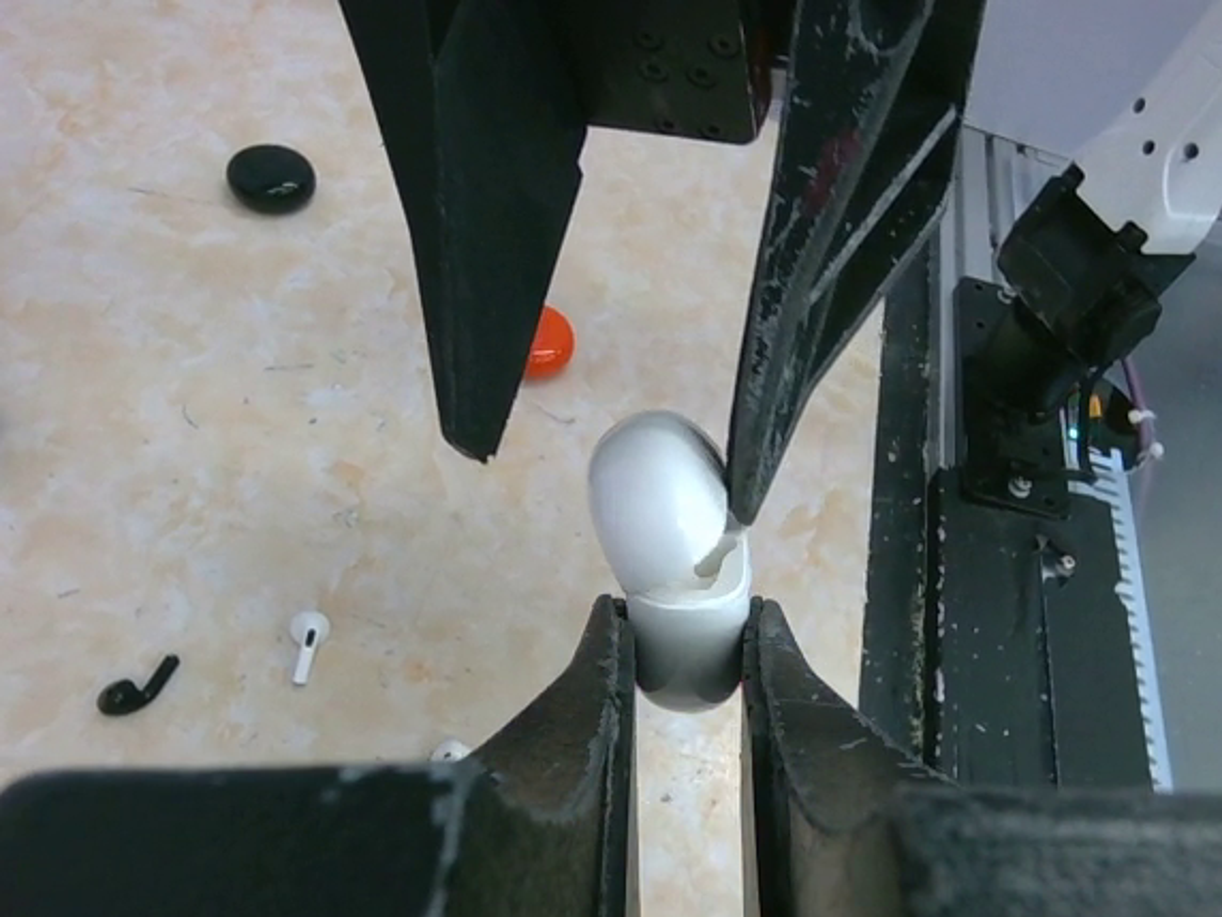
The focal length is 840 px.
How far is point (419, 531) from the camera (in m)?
0.412
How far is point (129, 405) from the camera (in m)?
0.414
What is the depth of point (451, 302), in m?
0.141
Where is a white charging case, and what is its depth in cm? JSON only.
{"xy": [684, 644], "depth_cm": 12.8}
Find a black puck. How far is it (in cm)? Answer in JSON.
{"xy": [270, 176], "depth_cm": 49.6}
